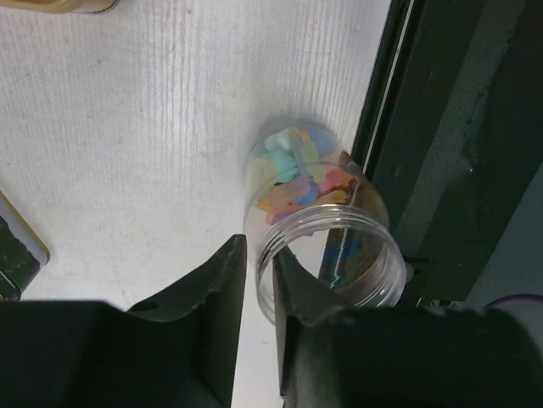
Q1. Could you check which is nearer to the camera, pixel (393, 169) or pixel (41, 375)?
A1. pixel (41, 375)

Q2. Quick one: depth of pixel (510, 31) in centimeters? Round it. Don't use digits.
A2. twenty-one centimetres

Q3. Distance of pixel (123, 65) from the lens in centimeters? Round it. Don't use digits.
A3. twenty-one centimetres

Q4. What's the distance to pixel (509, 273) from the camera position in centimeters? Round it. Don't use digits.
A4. twenty-eight centimetres

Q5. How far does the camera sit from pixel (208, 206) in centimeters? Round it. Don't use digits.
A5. twenty-six centimetres

